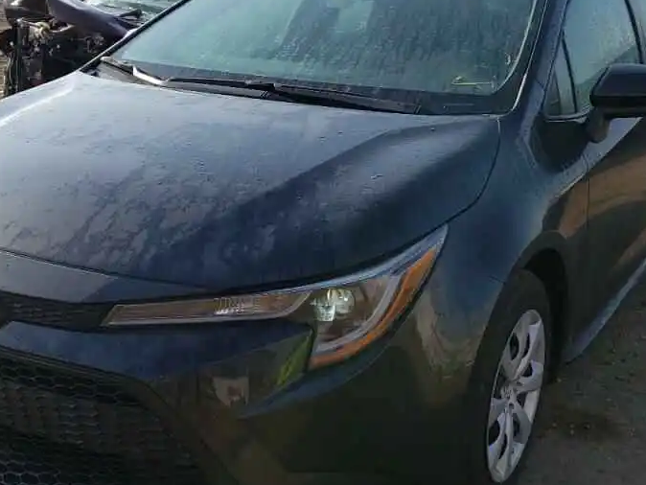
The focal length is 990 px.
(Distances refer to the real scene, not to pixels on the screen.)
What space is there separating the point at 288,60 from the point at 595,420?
1795mm

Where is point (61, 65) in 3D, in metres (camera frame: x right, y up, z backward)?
(-1.87, 1.27, -7.06)

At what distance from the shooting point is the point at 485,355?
106 inches

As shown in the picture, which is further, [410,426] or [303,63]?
[303,63]

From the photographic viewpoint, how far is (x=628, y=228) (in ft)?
13.4

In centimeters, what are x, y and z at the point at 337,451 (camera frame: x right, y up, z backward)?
(3, -50, -237)

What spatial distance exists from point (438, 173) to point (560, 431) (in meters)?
1.47

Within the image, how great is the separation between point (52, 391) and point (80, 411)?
9 cm

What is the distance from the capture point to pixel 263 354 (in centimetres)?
228

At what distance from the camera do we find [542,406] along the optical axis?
11.4ft

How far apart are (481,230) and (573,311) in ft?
2.91

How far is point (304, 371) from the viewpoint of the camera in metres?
2.31

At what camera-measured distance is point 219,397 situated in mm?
2261

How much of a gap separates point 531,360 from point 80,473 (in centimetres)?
150

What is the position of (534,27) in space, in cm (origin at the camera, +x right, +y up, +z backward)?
(73, 74, -346)

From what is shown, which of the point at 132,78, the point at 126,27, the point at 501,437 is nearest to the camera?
the point at 501,437

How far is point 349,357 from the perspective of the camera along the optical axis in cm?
235

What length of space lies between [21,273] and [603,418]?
7.91ft

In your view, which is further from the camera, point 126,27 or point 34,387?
point 126,27

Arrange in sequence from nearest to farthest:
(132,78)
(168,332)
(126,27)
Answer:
(168,332) < (132,78) < (126,27)

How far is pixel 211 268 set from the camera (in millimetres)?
2345

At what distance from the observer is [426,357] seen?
2494 mm

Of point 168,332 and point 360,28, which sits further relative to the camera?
point 360,28
